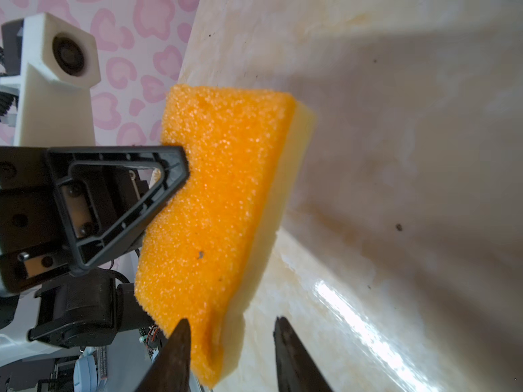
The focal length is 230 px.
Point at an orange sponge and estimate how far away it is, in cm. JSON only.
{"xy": [243, 131], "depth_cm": 9.2}
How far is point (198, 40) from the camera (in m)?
0.379
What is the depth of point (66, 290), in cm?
27.9
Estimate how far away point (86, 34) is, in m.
0.145
